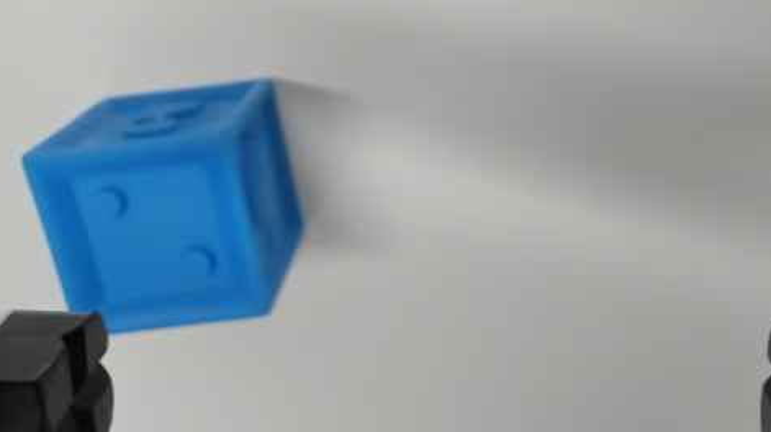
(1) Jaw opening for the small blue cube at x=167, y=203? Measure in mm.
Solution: About 71mm, judging by the image.
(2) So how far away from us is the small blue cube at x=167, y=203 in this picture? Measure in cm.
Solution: The camera is 20.5cm from the small blue cube at x=167, y=203.
